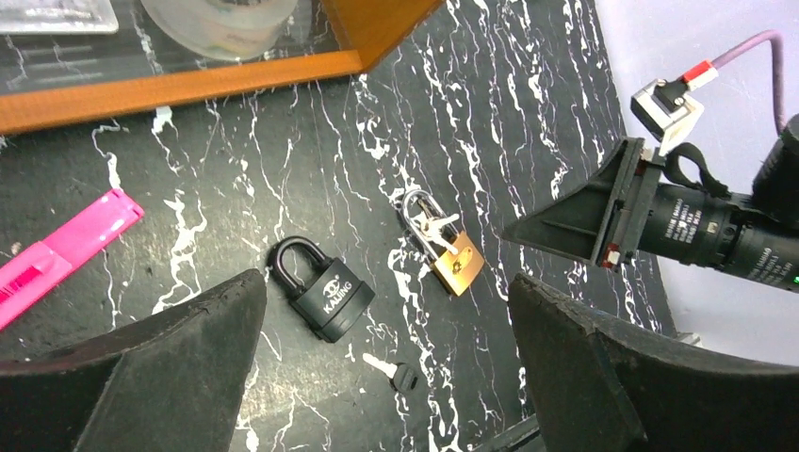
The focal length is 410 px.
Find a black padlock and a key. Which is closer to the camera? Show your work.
Black padlock: at (331, 303), depth: about 32.8 cm
Key: at (403, 377), depth: about 37.9 cm
Compare the depths: 32.8 < 37.9
Answer: black padlock
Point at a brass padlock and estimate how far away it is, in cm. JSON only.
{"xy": [456, 267], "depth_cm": 42.2}
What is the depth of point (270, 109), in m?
0.36
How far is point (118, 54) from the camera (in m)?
0.29
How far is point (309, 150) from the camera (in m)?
0.37
